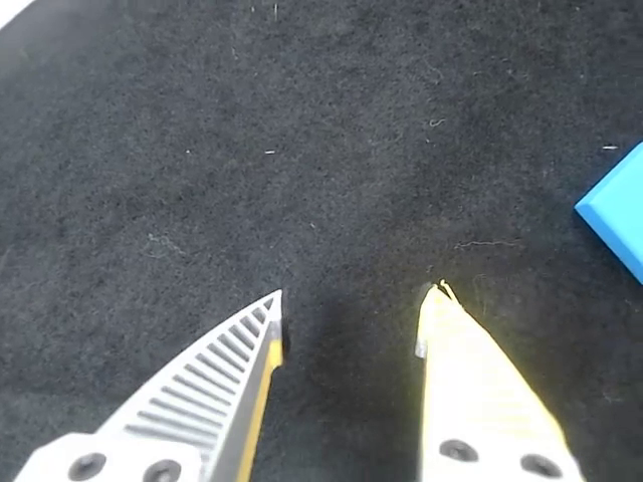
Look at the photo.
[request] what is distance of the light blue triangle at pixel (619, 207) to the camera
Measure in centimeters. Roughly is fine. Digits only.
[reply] 14
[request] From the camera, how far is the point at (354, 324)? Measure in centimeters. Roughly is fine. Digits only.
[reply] 15
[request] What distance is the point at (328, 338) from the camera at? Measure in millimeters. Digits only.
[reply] 145
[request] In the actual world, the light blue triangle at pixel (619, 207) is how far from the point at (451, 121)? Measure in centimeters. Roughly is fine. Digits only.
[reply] 6
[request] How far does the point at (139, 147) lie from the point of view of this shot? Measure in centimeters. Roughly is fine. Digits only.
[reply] 15
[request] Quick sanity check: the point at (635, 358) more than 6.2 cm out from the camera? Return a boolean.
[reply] True
